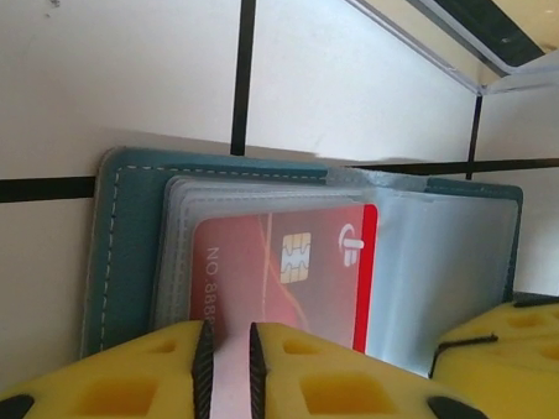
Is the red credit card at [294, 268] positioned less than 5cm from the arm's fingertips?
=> yes
